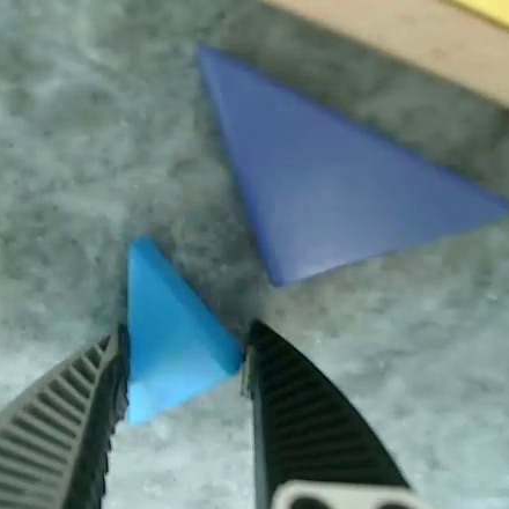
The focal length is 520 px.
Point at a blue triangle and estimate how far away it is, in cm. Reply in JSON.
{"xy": [336, 196], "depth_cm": 9.8}
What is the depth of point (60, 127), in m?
0.097
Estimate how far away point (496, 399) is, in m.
0.134
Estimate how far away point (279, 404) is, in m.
0.098
